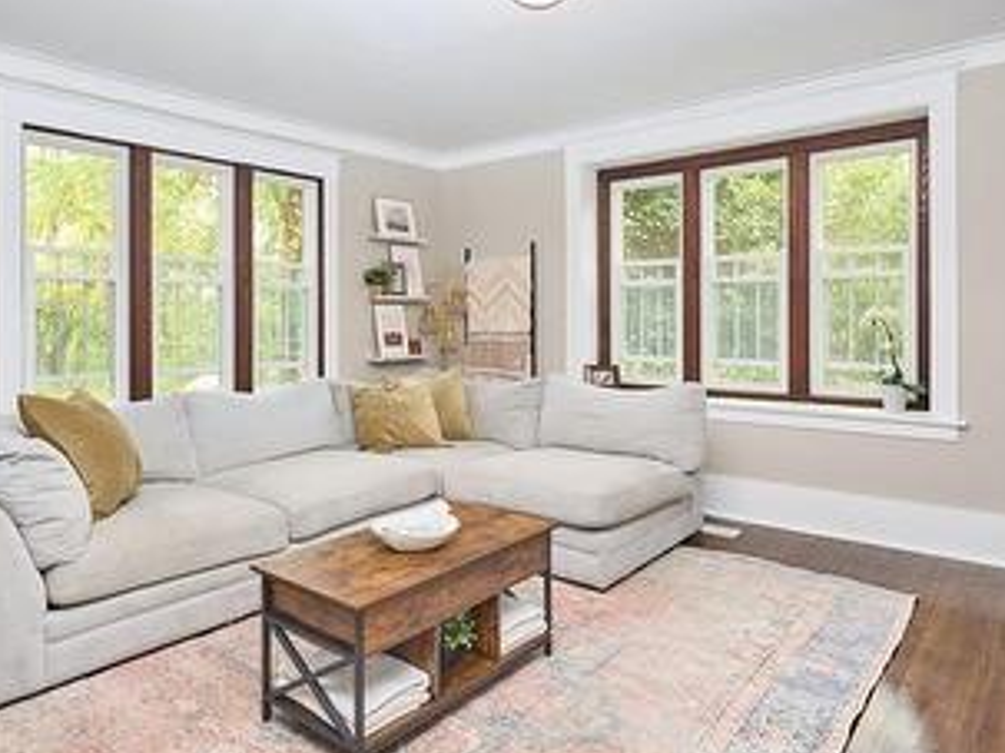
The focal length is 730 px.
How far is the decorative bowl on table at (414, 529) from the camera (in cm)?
228.9
